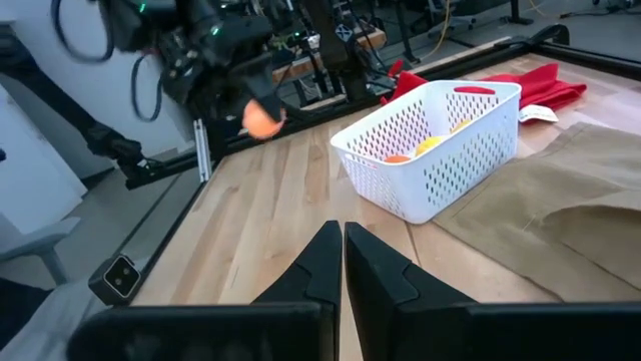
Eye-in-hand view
Prompt: Which is more close to camera, the spot at pixel 373,137 or the spot at pixel 410,25?
Response: the spot at pixel 373,137

Prompt: Can you tell how far the spot at pixel 622,68 is from the camera, in inches?
Response: It's 18.6 in away.

Prompt: Measure how much further back the spot at pixel 22,100 is relative to the spot at pixel 173,275. Give it in inches.
Response: Around 115.0 in, I think.

Prompt: Would the spot at pixel 343,217 be more than 10 in from the camera in this shot?
Response: Yes

Prompt: How far off is the spot at pixel 224,261 from whoever took this picture, in inches?
Response: 16.8 in, roughly.

Prompt: The spot at pixel 224,261 from the spot at pixel 622,68, distance, in inches?
Response: Around 24.8 in, point to point.

Prompt: Between the spot at pixel 410,25 and the spot at pixel 373,137, what's the distance, in inches?
Response: The distance is about 146.3 in.

